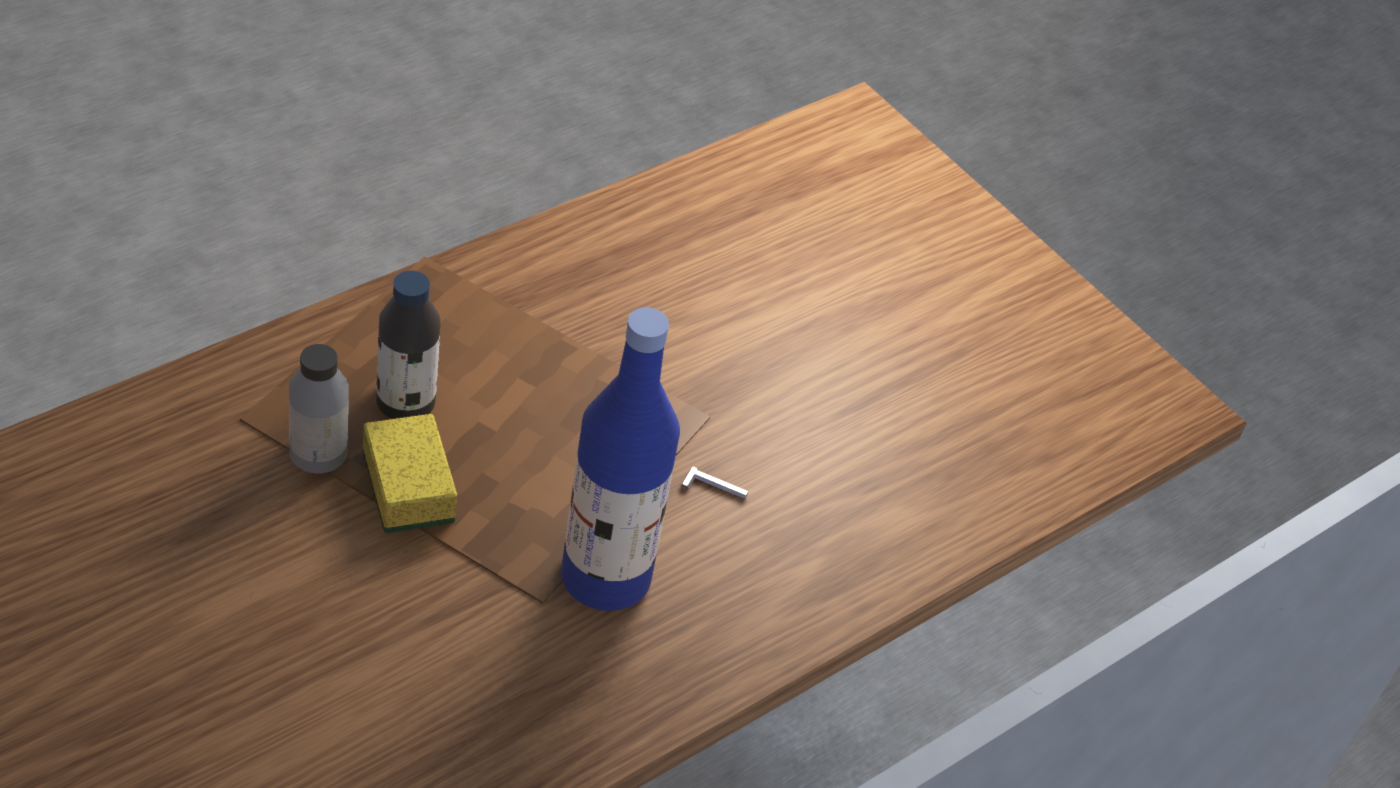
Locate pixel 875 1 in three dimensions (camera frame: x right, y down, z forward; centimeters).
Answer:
(29.0, -64.8, 350.1)

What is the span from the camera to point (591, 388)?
1.904 meters

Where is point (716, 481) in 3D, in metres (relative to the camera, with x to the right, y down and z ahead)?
(0.014, 0.076, 1.844)

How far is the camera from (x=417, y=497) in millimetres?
1744

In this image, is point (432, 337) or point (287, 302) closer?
point (432, 337)

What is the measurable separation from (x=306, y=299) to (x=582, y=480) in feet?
4.319

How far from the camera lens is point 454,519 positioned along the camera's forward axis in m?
1.777

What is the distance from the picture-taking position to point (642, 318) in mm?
1548

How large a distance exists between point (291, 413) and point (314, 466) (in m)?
0.057

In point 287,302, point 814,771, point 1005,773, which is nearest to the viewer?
point 1005,773

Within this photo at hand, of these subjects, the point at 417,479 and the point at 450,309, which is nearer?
the point at 417,479

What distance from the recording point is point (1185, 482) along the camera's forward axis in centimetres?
286.2

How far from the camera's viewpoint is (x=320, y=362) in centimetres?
172.3

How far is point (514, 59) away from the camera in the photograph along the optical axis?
3.274m

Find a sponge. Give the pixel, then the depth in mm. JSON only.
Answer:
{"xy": [409, 473], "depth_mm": 1760}

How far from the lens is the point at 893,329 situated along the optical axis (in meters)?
2.011

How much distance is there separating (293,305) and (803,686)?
133.8 centimetres

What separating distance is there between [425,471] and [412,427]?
0.163 ft
